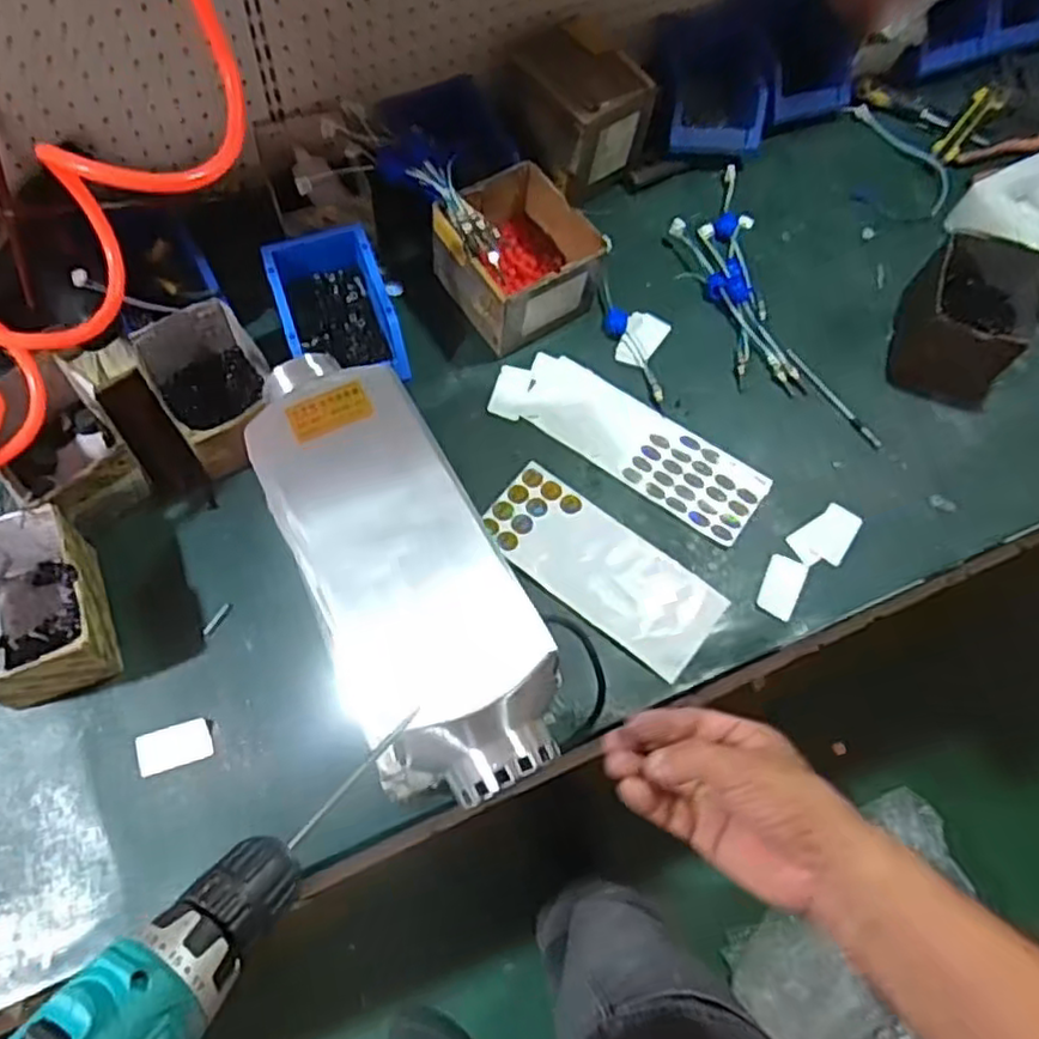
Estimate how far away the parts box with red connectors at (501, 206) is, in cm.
87.8
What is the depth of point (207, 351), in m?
0.777
